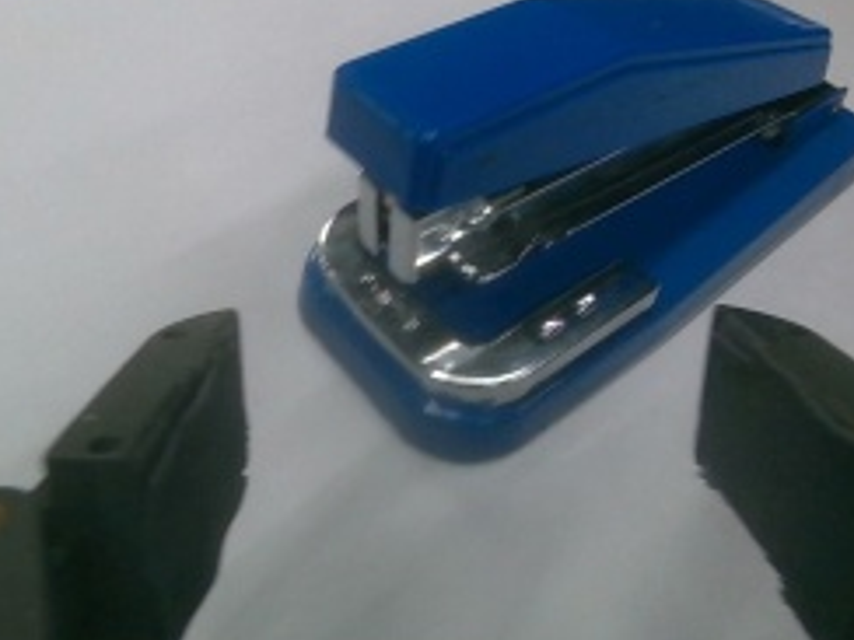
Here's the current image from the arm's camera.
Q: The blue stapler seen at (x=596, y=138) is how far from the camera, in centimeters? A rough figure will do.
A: 12 cm
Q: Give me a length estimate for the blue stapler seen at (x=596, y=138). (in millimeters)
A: 114 mm
